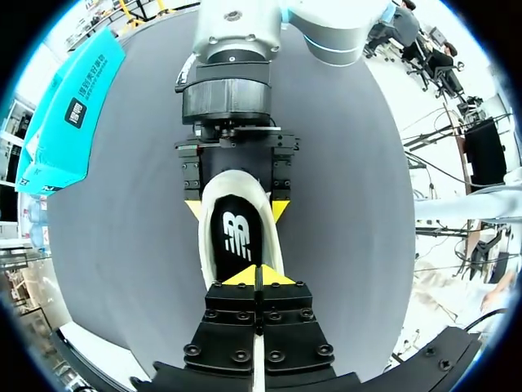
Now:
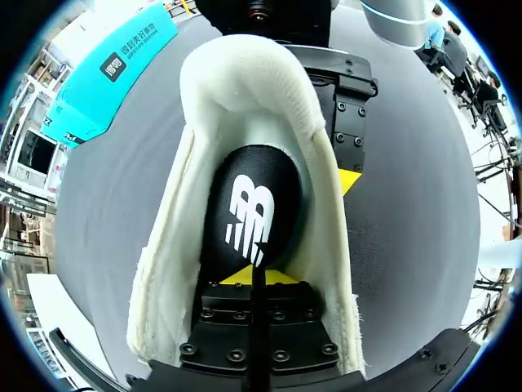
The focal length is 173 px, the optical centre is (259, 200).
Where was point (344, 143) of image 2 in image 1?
[279, 186]
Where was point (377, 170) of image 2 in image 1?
[305, 181]
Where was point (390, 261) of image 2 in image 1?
[322, 238]
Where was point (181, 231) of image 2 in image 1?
[203, 253]
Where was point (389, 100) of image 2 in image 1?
[318, 117]
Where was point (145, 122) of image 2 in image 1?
[122, 164]
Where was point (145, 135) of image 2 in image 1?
[128, 178]
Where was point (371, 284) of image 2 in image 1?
[312, 254]
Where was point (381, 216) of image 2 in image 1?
[310, 211]
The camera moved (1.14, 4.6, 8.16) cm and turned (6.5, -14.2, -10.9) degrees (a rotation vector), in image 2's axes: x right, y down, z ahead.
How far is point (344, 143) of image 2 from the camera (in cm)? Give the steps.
In image 1: (279, 186)
Lens distortion: too large to triangulate
Depth by eye ≈ 8.8 cm
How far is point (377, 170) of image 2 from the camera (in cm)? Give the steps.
In image 1: (305, 181)
Lens distortion: too large to triangulate
Depth by eye ≈ 13.6 cm
